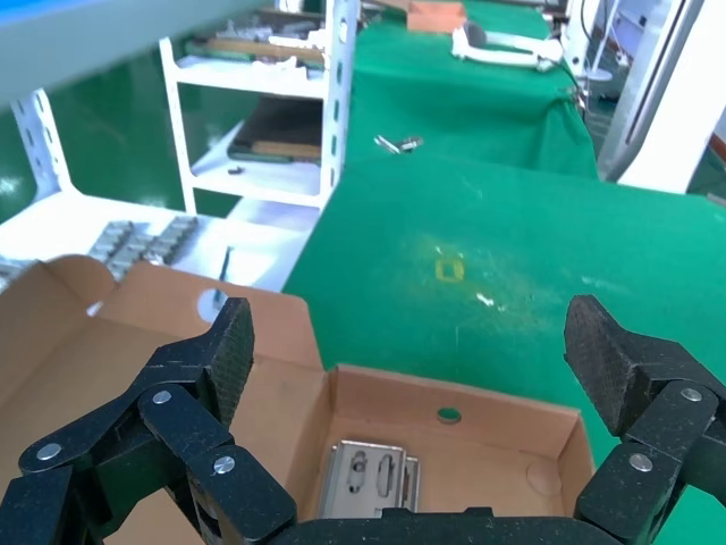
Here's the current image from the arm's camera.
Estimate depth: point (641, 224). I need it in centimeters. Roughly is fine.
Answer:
64 cm
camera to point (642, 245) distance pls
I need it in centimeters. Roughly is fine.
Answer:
60 cm
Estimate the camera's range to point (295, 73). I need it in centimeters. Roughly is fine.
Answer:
136 cm
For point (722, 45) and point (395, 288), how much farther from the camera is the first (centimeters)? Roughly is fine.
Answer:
89 cm
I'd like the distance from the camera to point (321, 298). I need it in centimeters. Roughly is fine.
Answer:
48 cm
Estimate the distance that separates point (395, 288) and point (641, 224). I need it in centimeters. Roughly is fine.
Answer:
37 cm
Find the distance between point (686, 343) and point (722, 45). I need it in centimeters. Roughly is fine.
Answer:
138 cm
